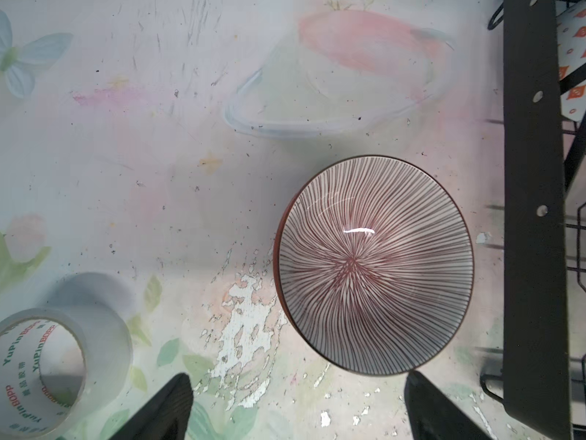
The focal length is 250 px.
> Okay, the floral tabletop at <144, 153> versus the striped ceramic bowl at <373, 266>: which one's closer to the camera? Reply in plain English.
Between the floral tabletop at <144, 153> and the striped ceramic bowl at <373, 266>, the one that comes first in depth is the striped ceramic bowl.
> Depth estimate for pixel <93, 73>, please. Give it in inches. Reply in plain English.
Pixel <93, 73> lies at roughly 11.5 inches from the camera.
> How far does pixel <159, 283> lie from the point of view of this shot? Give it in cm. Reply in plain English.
In this image, the depth of pixel <159, 283> is roughly 23.8 centimetres.
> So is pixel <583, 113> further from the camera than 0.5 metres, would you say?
no
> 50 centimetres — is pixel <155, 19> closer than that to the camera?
yes
